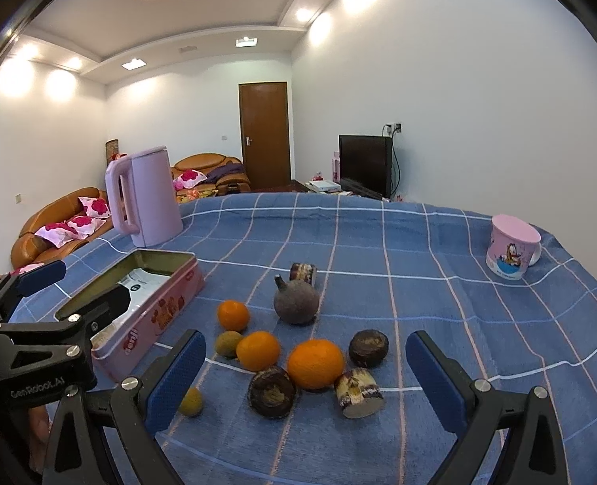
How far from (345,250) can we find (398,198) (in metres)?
1.294

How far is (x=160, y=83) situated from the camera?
10.216 feet

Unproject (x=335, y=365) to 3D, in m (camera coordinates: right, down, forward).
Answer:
(0.028, 0.093, 0.165)

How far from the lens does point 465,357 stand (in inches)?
7.02

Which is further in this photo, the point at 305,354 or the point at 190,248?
the point at 190,248

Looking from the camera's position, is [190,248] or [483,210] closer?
[190,248]

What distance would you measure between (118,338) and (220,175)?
11.478 ft

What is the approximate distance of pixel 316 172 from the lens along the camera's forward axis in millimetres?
3377

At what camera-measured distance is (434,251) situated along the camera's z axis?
38.7cm

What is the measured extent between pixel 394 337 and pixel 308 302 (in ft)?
0.314

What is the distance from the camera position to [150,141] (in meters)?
3.452

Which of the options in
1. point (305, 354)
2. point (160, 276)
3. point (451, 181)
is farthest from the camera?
point (451, 181)

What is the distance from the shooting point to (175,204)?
1.690ft

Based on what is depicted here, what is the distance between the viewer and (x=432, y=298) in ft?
0.886

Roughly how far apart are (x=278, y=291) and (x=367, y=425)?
0.511 ft

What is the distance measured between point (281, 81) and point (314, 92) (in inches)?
53.22

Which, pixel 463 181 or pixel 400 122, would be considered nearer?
pixel 463 181

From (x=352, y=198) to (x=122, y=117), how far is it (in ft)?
15.588

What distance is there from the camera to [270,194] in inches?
21.01

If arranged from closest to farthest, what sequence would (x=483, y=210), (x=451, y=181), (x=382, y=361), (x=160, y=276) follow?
(x=382, y=361) < (x=160, y=276) < (x=483, y=210) < (x=451, y=181)

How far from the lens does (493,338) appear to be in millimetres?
192

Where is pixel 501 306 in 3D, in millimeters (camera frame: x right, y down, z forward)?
(278, 81, 237)

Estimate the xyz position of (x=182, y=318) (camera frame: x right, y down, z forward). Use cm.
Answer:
(-14.2, 9.0, 26.3)
